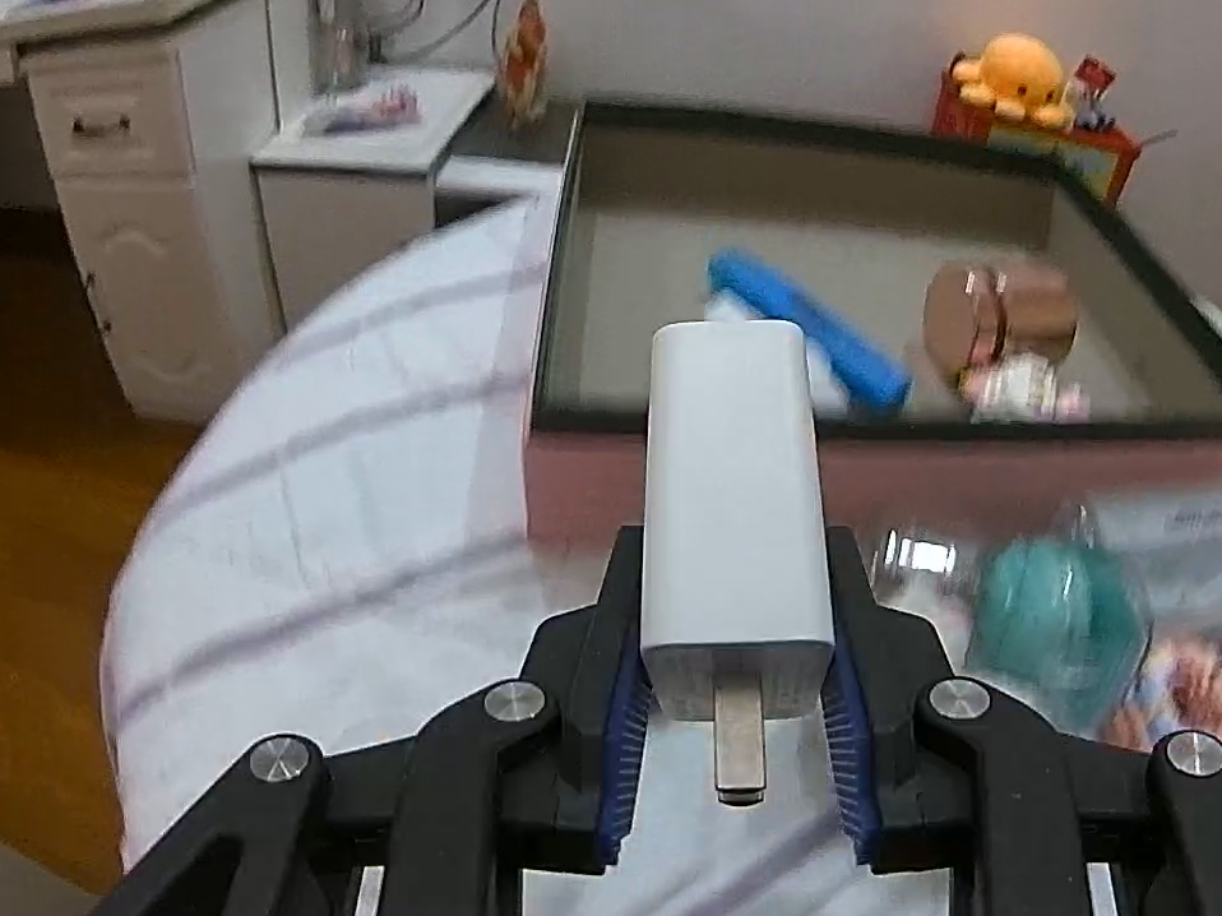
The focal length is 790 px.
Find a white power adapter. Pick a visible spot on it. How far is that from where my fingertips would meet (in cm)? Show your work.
Where the fingertips would meet: pixel (723, 553), depth ≈ 13.1 cm
White power adapter: pixel (734, 498), depth ≈ 10.0 cm
Forward = object depth − fingertip depth = 10.0 − 13.1 = -3.1 cm
Right of the fingertips ≈ 0.1 cm
Down from the fingertips ≈ -1.5 cm
Distance = √(forward² + right² + down²) = √((-3.1)² + 0.1² + (-1.5)²) = 3.4 cm
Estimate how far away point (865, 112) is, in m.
1.379
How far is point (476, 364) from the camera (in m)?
0.298
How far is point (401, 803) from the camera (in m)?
0.058
